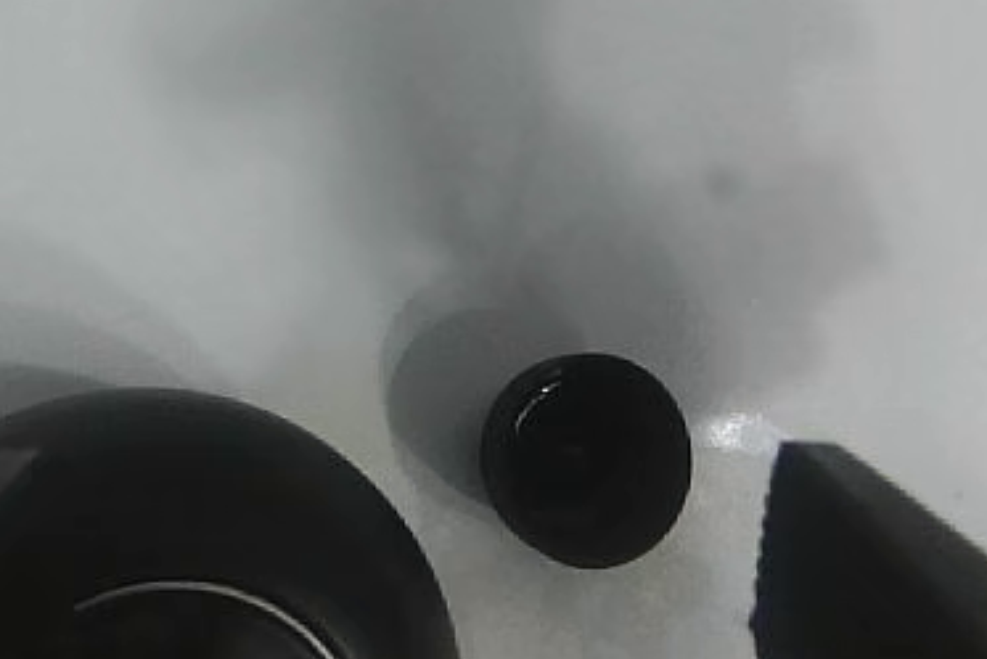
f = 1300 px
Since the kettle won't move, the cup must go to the left in the image to meet it.
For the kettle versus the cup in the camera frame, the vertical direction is down.
